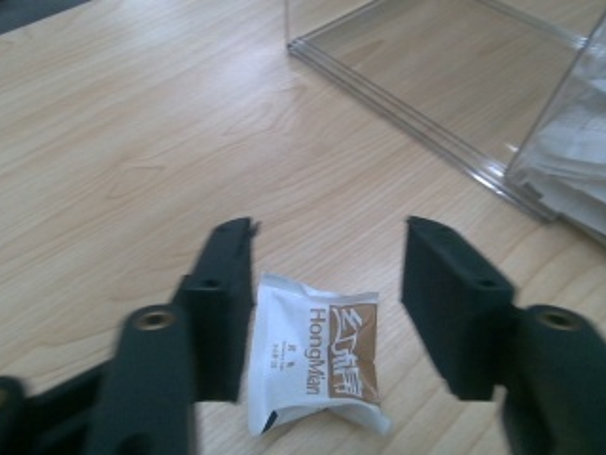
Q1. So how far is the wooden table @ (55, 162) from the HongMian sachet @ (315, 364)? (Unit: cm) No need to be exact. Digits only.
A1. 17

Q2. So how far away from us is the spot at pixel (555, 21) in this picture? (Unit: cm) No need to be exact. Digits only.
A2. 29

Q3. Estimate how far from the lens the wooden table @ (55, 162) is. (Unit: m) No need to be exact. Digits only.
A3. 0.21

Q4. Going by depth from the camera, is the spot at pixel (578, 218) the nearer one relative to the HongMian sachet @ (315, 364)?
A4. No.

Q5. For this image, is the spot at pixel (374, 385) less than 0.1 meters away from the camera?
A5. No.

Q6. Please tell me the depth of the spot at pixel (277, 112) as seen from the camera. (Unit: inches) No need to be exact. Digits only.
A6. 9

